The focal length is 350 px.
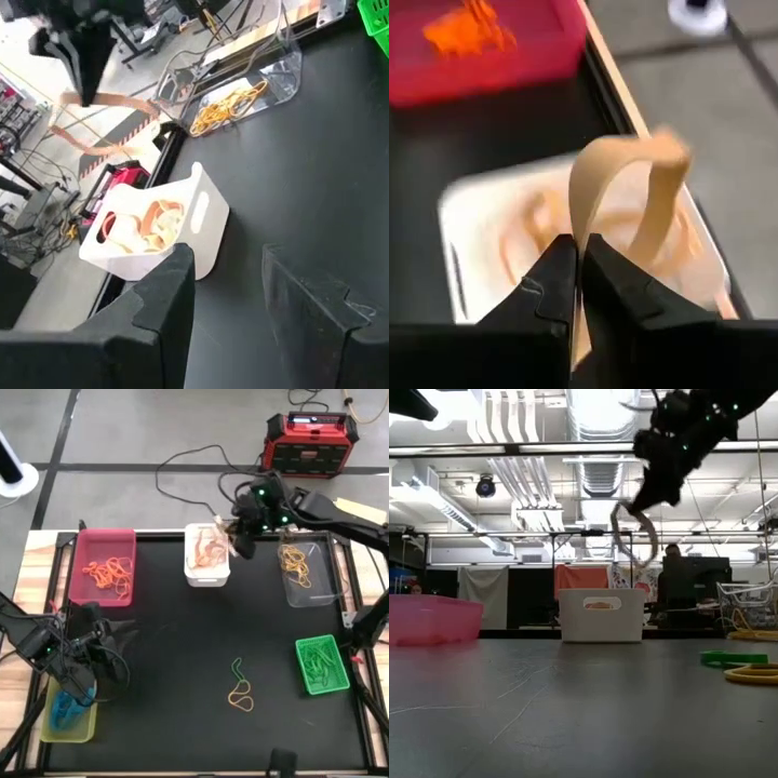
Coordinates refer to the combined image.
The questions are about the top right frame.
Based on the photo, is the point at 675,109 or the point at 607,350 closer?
the point at 607,350

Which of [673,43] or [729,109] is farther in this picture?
[673,43]

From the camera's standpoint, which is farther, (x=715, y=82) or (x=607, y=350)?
(x=715, y=82)

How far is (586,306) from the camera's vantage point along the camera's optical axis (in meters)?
0.092

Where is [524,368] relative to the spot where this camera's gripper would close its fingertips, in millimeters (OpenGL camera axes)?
(-5, 0, 75)

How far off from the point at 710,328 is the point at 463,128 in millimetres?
400

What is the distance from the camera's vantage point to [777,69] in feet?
4.970

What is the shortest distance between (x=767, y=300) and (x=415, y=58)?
1.081 metres

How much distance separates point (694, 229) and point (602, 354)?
227 millimetres

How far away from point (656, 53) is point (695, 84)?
21.8 centimetres

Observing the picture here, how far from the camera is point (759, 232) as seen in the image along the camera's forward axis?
1.156m

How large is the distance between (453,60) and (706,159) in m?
1.066

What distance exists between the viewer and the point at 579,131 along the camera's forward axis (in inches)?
16.19

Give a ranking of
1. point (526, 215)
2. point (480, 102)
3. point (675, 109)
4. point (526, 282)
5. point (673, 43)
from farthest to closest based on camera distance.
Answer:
point (673, 43)
point (675, 109)
point (480, 102)
point (526, 215)
point (526, 282)

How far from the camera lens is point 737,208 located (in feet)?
3.898

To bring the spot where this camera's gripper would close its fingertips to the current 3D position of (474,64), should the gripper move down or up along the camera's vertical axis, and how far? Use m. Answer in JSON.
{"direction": "up", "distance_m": 0.162}

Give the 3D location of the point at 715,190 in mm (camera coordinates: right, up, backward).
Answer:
(436, 13, -1213)

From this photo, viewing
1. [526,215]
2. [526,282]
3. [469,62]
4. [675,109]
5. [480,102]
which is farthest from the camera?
[675,109]

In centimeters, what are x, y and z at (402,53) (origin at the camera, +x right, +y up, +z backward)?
(-23.8, 18.6, -43.7)

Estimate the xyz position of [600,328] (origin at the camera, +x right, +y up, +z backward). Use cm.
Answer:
(0.4, -3.0, -8.0)

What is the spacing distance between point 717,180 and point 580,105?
36.33 inches

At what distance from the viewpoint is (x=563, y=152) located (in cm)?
39.5

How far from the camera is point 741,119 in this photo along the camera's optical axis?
1.371 metres

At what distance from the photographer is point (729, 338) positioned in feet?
0.121

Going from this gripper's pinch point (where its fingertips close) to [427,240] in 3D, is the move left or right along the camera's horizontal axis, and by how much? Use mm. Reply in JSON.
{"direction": "left", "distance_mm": 154}

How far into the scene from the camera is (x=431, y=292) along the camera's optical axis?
0.313 m

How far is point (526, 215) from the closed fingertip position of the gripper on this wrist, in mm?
224
